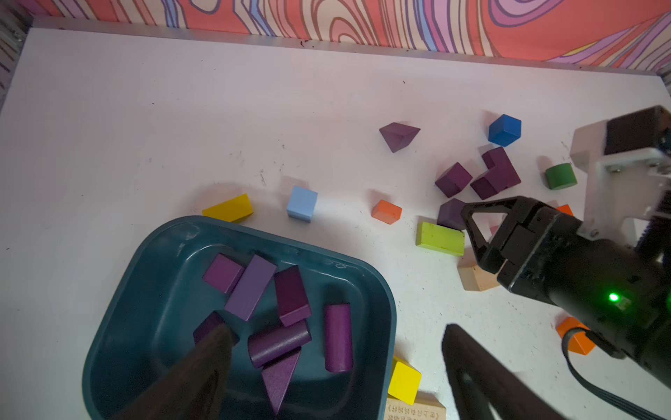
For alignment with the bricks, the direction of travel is left.
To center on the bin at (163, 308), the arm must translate left.
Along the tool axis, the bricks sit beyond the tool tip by 116 millimetres.
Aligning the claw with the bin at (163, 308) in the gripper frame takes 181 millimetres left and 112 millimetres down.
